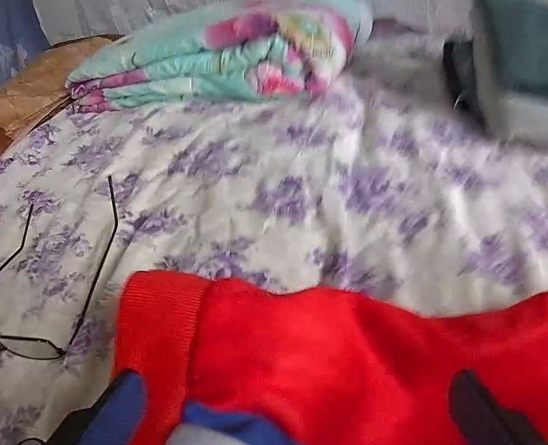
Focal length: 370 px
The photo places the red pants located at <359, 386> at a depth of 122 mm.
The photo places the surface at <200, 231> at a depth of 230 mm.
The photo places the surface at <467, 158> at a depth of 308 mm.
The photo places the surface at <507, 19> at a depth of 307 mm.
